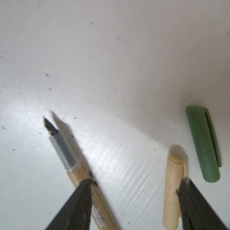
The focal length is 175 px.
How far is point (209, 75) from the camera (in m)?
0.131
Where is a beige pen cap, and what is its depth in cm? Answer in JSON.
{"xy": [173, 189], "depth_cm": 14.1}
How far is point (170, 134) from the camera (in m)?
0.139
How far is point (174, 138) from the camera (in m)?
0.140
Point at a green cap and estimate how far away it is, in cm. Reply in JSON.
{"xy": [202, 143], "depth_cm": 13.2}
